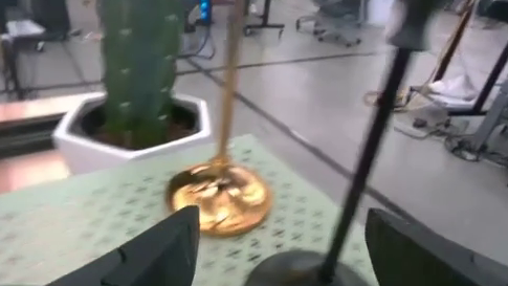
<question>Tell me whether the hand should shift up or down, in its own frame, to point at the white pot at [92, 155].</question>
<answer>down</answer>
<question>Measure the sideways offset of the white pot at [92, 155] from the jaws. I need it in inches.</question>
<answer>5.5 to the left</answer>
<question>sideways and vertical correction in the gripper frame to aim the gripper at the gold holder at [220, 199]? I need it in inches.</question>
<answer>1.1 to the left; 1.3 down</answer>
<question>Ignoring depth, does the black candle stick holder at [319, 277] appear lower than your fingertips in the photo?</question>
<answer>yes</answer>
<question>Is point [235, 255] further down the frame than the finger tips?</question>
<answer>yes</answer>
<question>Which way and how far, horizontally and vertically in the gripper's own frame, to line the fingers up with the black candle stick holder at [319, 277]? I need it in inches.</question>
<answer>0.7 to the right; 1.5 down</answer>
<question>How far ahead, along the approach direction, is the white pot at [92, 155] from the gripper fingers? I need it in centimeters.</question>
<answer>16.4</answer>
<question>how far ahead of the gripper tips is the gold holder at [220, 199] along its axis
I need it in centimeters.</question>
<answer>8.1</answer>
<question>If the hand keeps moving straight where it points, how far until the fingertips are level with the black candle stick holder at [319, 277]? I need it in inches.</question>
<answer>0.9</answer>
